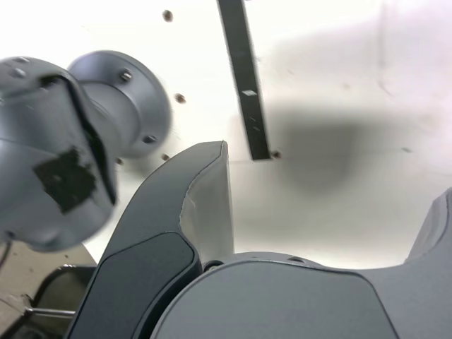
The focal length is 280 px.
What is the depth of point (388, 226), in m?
0.285
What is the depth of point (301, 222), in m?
0.306
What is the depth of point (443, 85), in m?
0.203
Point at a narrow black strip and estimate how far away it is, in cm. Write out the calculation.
Pixel: (234, 25)
Opposite edges: (235, 81), (255, 76)
Size in pixels = √((255 - 235)² + (81 - 76)²) = 21 px
Actual size ≈ 1.7 cm
Depth = focal length · actual size / size in pixels = 280 · 1.7 / 21 = 22.7 cm
